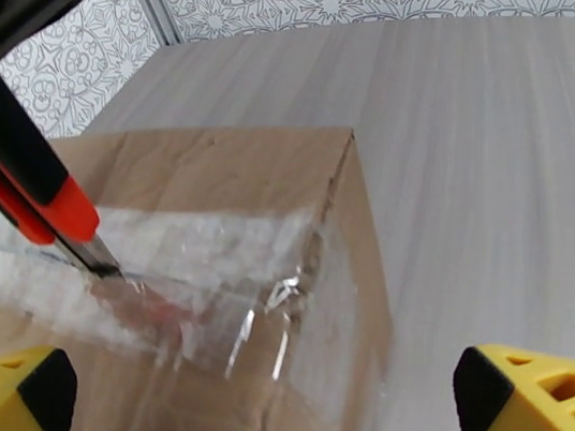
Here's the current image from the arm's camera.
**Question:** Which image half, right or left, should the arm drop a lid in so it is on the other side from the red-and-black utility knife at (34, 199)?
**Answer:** right

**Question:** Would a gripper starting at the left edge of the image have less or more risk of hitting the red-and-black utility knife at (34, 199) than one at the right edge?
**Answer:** more

